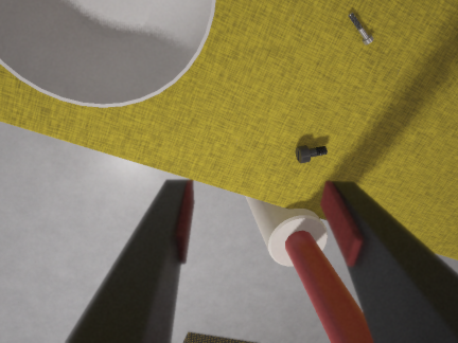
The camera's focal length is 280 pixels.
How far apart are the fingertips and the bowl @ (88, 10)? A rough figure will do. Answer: about 11 in
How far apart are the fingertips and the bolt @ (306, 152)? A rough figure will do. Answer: about 11 in
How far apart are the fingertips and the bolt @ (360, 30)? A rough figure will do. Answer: about 13 in
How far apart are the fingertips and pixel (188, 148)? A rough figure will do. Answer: about 11 in
